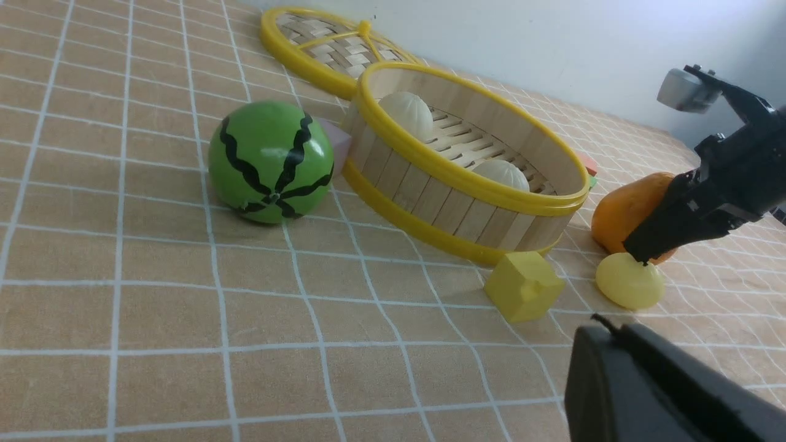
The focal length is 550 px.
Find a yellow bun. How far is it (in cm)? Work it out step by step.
Pixel: (629, 283)
Edge pixels: (620, 305), (638, 262)
Size in pixels = sqrt((638 - 620)^2 + (305 - 262)^2) = 47 px
True size: about 3.9 cm
Depth = focal length * true size / size in pixels = 550 * 3.9 / 47 = 45.6 cm
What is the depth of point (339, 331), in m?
0.31
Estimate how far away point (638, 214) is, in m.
0.50
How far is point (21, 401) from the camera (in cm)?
21.2
